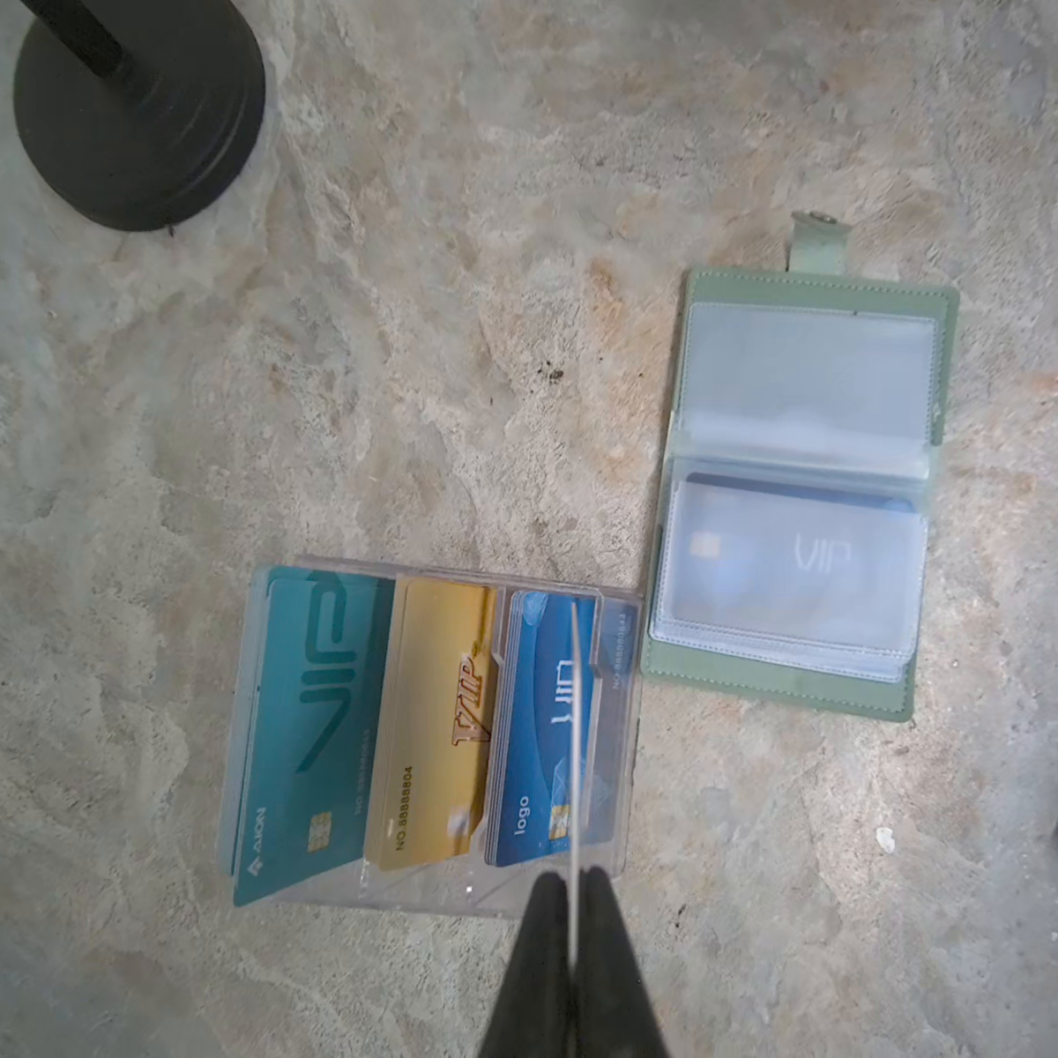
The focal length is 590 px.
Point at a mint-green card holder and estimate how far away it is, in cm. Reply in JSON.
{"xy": [814, 354], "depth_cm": 23.4}
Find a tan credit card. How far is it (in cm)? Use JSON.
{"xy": [437, 689], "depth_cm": 19.6}
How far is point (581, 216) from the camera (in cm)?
25.6
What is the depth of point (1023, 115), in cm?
23.9
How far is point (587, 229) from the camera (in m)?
0.255
